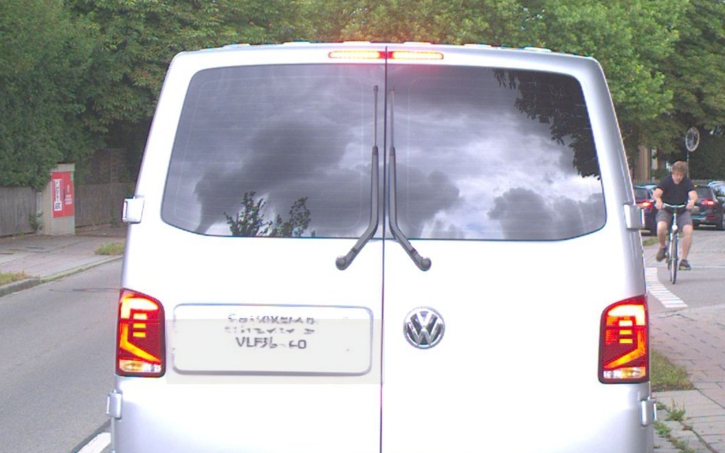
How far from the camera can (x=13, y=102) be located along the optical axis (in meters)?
44.5

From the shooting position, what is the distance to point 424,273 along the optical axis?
760 cm

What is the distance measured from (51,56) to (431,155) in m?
34.9

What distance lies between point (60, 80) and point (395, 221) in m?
42.3

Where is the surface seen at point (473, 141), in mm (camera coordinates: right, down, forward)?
(356, -271, 7536)

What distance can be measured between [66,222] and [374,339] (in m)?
44.6

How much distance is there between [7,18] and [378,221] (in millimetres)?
34281

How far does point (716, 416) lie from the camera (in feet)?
49.2

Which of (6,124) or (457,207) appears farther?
(6,124)

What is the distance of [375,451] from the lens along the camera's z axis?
754cm

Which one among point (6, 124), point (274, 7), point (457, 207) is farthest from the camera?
point (274, 7)

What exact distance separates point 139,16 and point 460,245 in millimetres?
46471

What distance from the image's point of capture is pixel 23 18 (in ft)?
136

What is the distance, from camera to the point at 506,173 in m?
7.57

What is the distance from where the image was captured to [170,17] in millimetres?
54315

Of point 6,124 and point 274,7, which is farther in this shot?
point 274,7

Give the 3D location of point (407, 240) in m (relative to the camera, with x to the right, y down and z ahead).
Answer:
(0.15, 0.04, 7.55)

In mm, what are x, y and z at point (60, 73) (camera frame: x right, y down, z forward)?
(-5946, -2993, 46326)

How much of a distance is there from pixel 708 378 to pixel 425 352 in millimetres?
9981

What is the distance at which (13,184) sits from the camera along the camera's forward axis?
4668 cm

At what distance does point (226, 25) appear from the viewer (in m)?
54.4

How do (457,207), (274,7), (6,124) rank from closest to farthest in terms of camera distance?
(457,207), (6,124), (274,7)
